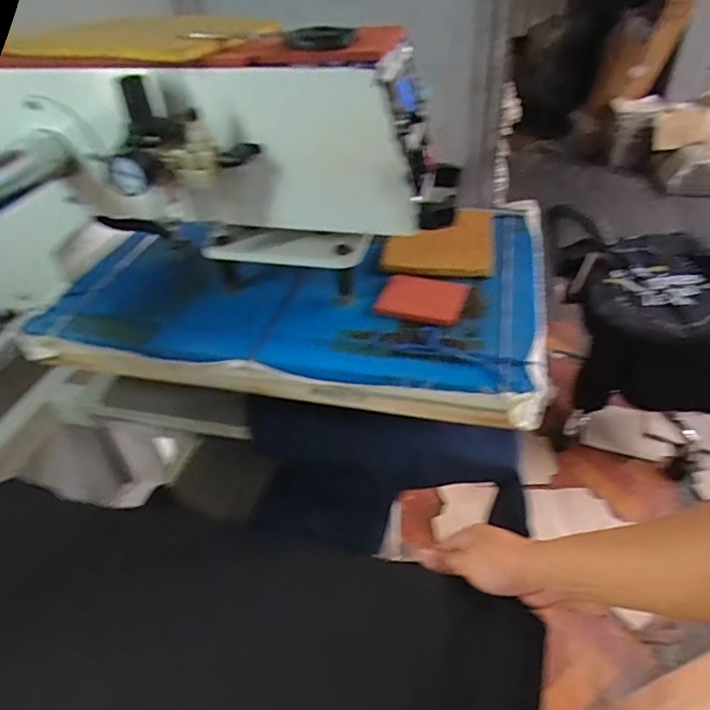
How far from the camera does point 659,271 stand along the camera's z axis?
1635 millimetres

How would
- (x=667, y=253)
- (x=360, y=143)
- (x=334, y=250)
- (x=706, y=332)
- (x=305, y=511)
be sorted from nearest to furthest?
(x=360, y=143) < (x=334, y=250) < (x=305, y=511) < (x=706, y=332) < (x=667, y=253)

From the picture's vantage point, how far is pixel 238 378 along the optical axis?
586mm

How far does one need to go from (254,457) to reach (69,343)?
0.268 m

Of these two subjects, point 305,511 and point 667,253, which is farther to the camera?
point 667,253

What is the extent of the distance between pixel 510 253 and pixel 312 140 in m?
0.327

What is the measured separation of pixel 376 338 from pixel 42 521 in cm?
43.6

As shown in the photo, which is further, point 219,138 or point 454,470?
point 454,470

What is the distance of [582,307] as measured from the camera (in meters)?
1.536

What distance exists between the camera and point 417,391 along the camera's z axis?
536 mm

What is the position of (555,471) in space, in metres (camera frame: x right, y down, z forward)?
(0.669, 0.391, 1.729)

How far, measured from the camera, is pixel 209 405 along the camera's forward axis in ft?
2.325

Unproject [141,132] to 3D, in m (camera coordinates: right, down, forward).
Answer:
(-0.216, -0.226, 0.524)

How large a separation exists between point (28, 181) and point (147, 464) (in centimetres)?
87.4

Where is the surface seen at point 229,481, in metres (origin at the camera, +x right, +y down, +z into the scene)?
(-0.163, 0.164, 0.670)

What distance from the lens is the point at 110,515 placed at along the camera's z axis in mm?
612

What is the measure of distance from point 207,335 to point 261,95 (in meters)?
0.273

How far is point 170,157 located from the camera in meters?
0.514

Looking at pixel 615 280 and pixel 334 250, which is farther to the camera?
pixel 615 280

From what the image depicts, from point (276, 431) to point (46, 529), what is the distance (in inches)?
11.16

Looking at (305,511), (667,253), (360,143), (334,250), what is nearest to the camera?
(360,143)

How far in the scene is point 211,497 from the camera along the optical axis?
0.658 metres

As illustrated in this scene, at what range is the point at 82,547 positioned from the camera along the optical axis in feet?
1.955
